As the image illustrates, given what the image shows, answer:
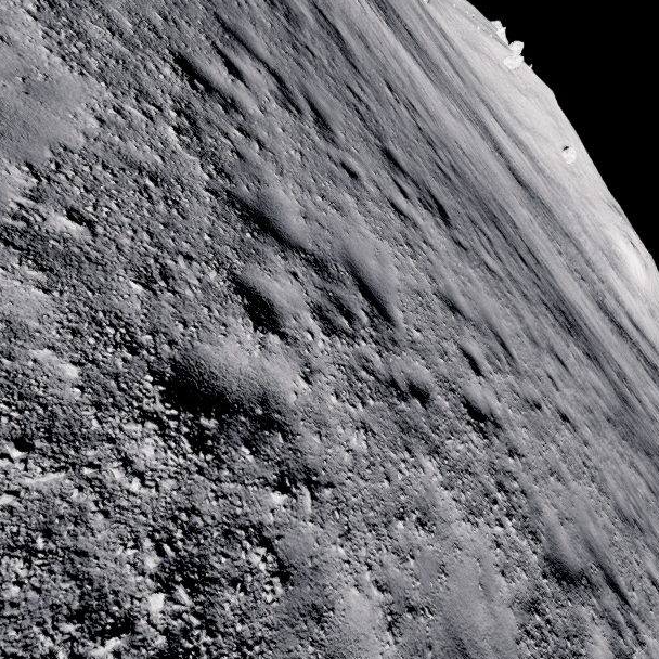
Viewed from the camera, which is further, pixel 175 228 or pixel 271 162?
pixel 271 162

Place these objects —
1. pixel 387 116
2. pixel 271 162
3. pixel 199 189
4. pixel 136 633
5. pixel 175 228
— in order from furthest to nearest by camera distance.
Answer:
pixel 387 116 > pixel 271 162 > pixel 199 189 > pixel 175 228 > pixel 136 633

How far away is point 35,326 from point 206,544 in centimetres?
155

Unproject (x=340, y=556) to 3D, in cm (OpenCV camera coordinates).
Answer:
(8, 165, 254)

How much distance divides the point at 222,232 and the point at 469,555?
158 inches

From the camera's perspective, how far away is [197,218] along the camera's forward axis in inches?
123

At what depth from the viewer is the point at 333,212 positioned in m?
5.01

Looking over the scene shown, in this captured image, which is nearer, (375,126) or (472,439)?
(472,439)

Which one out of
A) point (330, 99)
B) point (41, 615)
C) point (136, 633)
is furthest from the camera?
point (330, 99)

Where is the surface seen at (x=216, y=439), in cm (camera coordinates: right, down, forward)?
(-75, 73, 230)

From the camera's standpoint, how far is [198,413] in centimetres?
230

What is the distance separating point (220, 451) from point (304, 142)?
194 inches

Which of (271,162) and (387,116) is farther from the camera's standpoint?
(387,116)

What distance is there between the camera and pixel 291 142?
5143 millimetres

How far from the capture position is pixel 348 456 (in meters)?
3.04

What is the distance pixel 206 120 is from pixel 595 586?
8065mm

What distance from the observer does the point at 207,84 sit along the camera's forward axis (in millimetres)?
4303

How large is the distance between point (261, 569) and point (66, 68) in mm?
4153

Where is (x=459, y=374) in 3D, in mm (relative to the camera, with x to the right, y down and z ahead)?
(1960, 682, 5291)

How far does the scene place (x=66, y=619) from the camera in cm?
149

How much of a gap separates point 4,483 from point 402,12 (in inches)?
1781

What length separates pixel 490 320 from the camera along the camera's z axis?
7529 millimetres

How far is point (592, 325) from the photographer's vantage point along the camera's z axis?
17.8m
